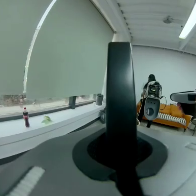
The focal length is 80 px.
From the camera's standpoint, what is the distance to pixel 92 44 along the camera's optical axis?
138.3cm

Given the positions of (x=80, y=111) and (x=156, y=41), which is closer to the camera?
(x=80, y=111)

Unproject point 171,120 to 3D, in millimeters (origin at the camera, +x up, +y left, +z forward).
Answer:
(-742, -2024, 1516)

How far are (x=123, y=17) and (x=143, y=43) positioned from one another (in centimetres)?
133.0

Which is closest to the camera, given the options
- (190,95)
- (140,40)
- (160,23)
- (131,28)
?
(190,95)

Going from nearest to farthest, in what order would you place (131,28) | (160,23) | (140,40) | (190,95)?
(190,95) → (160,23) → (131,28) → (140,40)

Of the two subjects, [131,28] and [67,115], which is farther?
[131,28]

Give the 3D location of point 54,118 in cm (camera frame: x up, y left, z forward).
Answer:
(-32.2, 66.8, 115.3)

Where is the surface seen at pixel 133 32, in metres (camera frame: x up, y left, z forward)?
(2.223, -1.090, 1.791)

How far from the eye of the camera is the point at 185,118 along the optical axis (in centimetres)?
134.1

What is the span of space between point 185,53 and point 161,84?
164.6 cm

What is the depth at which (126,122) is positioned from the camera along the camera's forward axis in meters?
0.065

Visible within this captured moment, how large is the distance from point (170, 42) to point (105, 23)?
94.15 inches

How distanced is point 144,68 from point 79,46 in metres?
2.371

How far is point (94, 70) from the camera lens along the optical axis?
1.702 m

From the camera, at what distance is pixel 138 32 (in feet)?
5.628

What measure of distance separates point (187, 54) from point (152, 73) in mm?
1692

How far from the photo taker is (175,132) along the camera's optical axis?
4.562 feet

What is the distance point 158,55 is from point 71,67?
115.43 inches

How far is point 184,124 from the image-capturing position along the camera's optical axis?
4.179 ft

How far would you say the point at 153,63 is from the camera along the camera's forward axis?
83.78 inches

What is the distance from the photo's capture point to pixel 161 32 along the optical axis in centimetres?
124.4

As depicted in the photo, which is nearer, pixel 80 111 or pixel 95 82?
pixel 80 111
